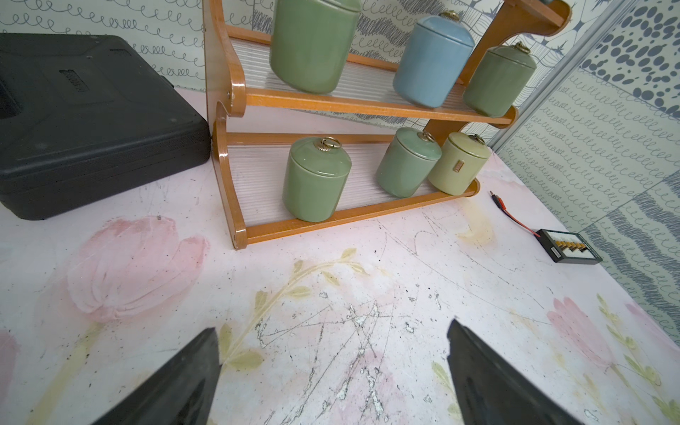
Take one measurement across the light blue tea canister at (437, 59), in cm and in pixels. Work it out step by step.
True size ≈ 7.2 cm
Opposite edges: (407, 43), (460, 72)
Size in pixels = √((460 − 407)² + (72 − 43)²) = 60 px
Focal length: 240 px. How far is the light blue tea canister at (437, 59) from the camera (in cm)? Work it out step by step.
Distance from the camera = focal length × true size ÷ size in pixels = 240 × 7.2 ÷ 60 = 28.8 cm
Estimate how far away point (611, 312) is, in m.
0.44
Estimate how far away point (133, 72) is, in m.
0.31
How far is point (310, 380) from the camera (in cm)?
22.3
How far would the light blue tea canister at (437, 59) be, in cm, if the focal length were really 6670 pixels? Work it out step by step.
Distance from the camera = focal length × true size ÷ size in pixels = 6670 × 7.2 ÷ 60 = 800.4 cm
